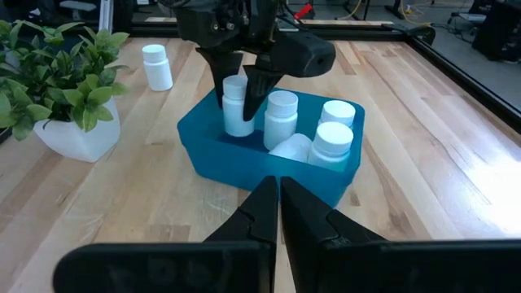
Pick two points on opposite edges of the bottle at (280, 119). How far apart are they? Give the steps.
Physical size ≈ 3.8 cm
Edges: (264, 119), (297, 121)
Size in pixels = √((297 − 264)² + (121 − 119)²) = 33 px
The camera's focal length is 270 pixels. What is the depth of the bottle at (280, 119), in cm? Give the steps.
Depth = focal length × physical size / size in pixels = 270 × 3.8 / 33 = 31.1 cm
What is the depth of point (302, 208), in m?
0.076
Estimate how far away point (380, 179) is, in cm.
31.2
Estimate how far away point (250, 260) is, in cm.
3.3
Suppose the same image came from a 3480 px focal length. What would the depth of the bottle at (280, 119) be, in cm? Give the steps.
Depth = focal length × physical size / size in pixels = 3480 × 3.8 / 33 = 400.7 cm
